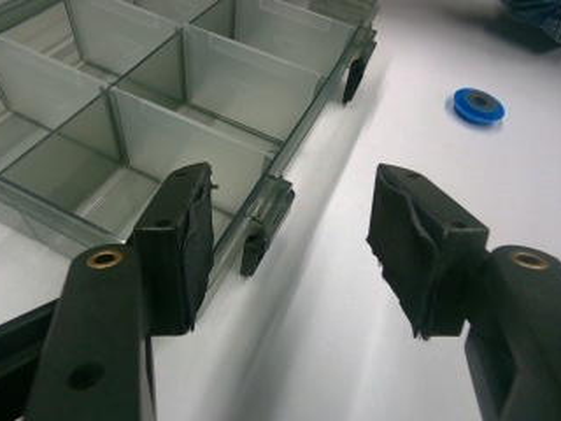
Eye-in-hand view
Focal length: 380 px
Which is closer to the camera if you compare point <484, 114> and point <454, 227>? Answer: point <454, 227>
Estimate the camera's range to point <440, 113>. No need to be exact. Answer: 22 centimeters
Tell me the distance from the viewpoint to point <42, 295>. No need to be exact. Answer: 13 centimeters
i need the depth for point <556, 93>
No need to be exact. Answer: 26 centimeters
Estimate the distance between the camera and point <14, 302>. No need to be exact. Answer: 12 centimeters
Camera distance of point <286, 153>? No need to be exact. Answer: 13 centimeters
